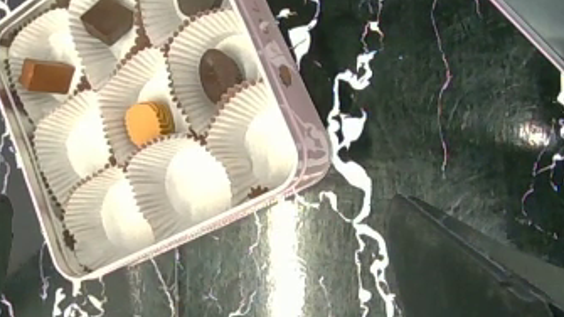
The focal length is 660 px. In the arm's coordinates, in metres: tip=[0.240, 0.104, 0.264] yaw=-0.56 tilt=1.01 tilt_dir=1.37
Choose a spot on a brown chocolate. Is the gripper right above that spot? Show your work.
Brown chocolate: pixel (108, 21)
Going straight down, the gripper lands at: (419, 177)
Offset right in the image ~ -0.195 m
Offset up in the image ~ 0.103 m
Image right, in the arm's axes = (cos(yaw), sin(yaw)) = (cos(-0.56), sin(-0.56)) = (0.847, -0.531)
Image up, in the arm's axes = (-sin(yaw), cos(yaw)) = (0.531, 0.847)
Move = offset right * image right + offset up * image up = -0.195 * (0.847, -0.531) + 0.103 * (0.531, 0.847) = (-0.110, 0.191) m
Target = tip + move = (0.240, 0.104) + (-0.110, 0.191) = (0.130, 0.295) m
Length of the move = sqrt((-0.110)**2 + 0.191**2) = 0.220 m
Lined up (within 0.02 m)? 0.220 >= 0.02, so no
